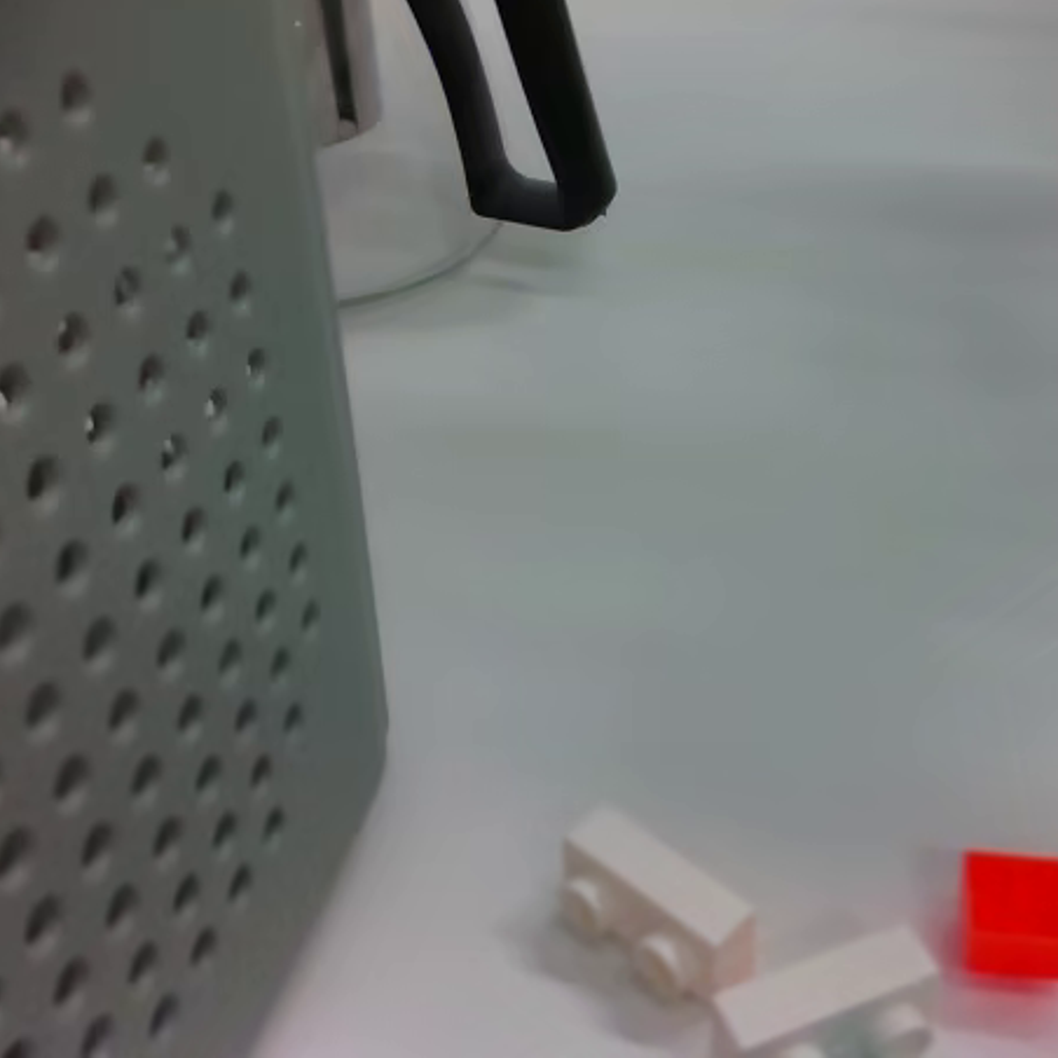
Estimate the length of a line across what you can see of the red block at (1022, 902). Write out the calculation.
True size ≈ 1.7 cm
Edges: (1020, 976), (1024, 857)
Apparent size = sqrt((1024 - 1020)^2 + (976 - 857)^2) = 119 px
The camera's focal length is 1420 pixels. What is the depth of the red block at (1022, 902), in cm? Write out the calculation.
Distance = focal length * true size / apparent size = 1420 * 1.7 / 119 = 20.3 cm
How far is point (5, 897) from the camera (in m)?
0.140
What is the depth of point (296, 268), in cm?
18.3
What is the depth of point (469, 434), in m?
0.340
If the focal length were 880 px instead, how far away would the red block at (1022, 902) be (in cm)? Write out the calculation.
Distance = focal length * true size / apparent size = 880 * 1.7 / 119 = 12.6 cm
